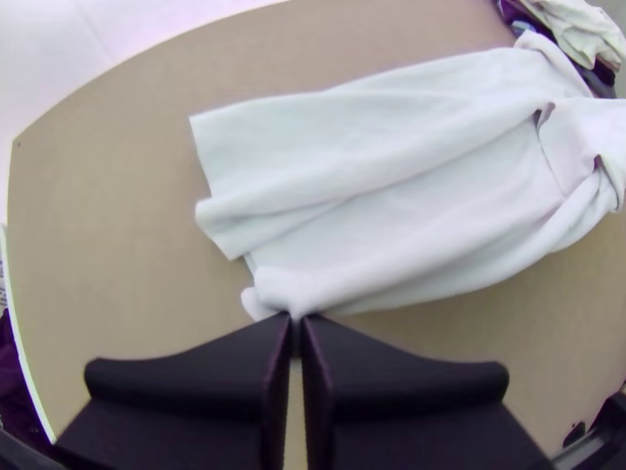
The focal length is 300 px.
**Question:** Between pixel (393, 147) and pixel (313, 260), what's the distance? Give it in m. A rough figure will do. Leave out the unit.
**Answer:** 0.12

**Question:** Estimate the camera's range to pixel (393, 147). Give it in m. A rough figure will do. Leave out the unit.
**Answer:** 0.25

**Question:** From where the camera is, is pixel (227, 224) the more distant one compared to pixel (179, 48)? (Y/N)
**Answer:** N.

**Question:** Tell me how far into the scene pixel (282, 56) sits, measured from the camera. Give it in m. A rough figure will do. Leave out the unit.
**Answer:** 0.31

**Question:** Less than 0.6 m between the lens and pixel (316, 186)? (Y/N)
**Answer:** Y.

**Question:** What's the depth of pixel (411, 125) in this frame? Give it in m. A rough figure will do. Leave out the unit.
**Answer:** 0.27

**Question:** Along the viewing direction, how far away is pixel (313, 260)? Give it in m. A rough figure will do. Leave out the unit.
**Answer:** 0.25

**Question:** What's the straight distance from pixel (411, 125) over to pixel (179, 48)? Give it in m. A rough figure will do. Leave out the unit.
**Answer:** 0.31

